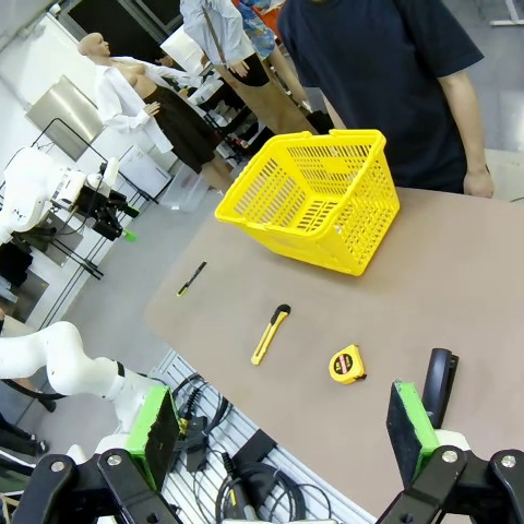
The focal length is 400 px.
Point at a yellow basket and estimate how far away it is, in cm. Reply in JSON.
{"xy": [310, 197], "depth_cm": 100.3}
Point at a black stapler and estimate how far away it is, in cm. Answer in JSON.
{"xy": [438, 380], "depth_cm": 52.3}
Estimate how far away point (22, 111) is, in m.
3.456
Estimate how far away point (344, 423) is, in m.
0.627
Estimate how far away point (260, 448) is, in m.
0.851
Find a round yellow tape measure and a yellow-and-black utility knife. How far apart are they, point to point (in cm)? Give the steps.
Round yellow tape measure: pixel (345, 364), depth ≈ 66.8 cm
Yellow-and-black utility knife: pixel (269, 335), depth ≈ 83.2 cm
Offset in the image plane ≈ 13.8 cm
Depth offset = 83.2 - 66.8 = 16.4 cm
Straight-line distance = √(offset in the image plane² + depth offset²) = √(13.8² + 16.4²) = 21.4 cm
